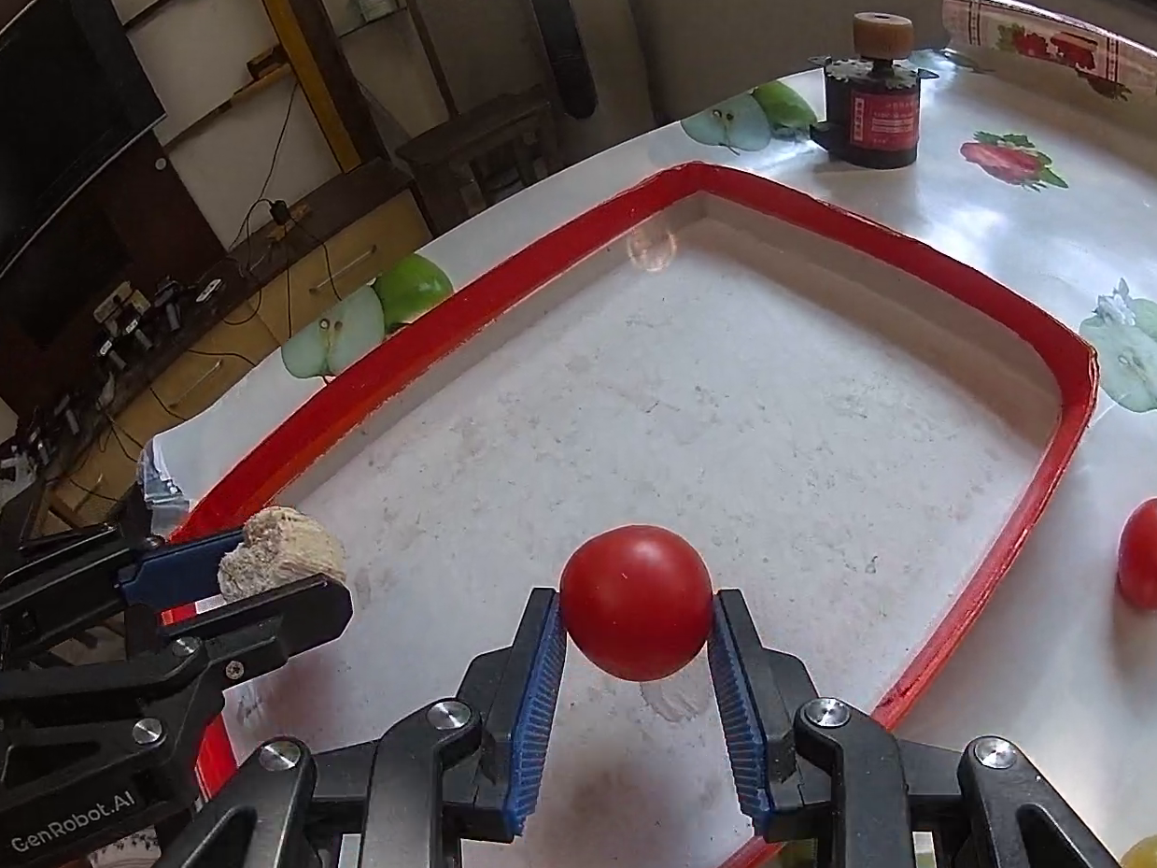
**Is the tomato at (636,602) more than 0.046 meters in width? Return a boolean.**
False

**Give me the depth of the tomato at (636,602).**
Approx. 0.108 meters.

